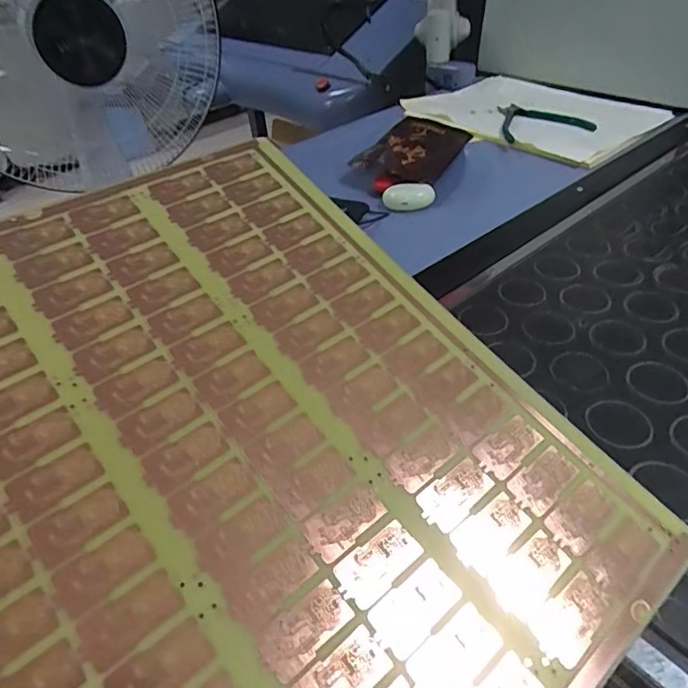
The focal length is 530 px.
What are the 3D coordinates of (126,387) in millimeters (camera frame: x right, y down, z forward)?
(-122, 24, 295)

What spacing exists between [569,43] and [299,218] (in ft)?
2.933

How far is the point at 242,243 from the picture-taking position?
365mm

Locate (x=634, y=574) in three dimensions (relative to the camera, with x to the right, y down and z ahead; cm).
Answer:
(14.8, 11.8, 26.9)

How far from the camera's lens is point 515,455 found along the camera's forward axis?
0.299 meters

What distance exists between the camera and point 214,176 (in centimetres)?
39.5

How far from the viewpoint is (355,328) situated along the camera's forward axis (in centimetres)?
34.1

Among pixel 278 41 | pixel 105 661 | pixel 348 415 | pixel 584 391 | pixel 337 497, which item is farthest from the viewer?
pixel 278 41

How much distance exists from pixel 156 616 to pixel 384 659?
104mm

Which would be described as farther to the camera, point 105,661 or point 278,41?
point 278,41

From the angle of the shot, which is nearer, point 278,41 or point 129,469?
point 129,469

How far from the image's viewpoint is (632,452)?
333 mm

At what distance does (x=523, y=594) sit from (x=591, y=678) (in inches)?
1.67

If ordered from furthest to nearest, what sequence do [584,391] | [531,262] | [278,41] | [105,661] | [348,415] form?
1. [278,41]
2. [531,262]
3. [584,391]
4. [348,415]
5. [105,661]

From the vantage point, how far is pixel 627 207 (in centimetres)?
56.4

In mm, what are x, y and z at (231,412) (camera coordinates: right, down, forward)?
(-63, 38, 297)

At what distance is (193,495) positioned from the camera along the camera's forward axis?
0.266 m

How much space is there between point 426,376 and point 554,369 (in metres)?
0.127

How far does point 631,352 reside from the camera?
1.324 ft

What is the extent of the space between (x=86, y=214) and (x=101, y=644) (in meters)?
0.258

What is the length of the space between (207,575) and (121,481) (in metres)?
0.065

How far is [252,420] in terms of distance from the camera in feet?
0.970
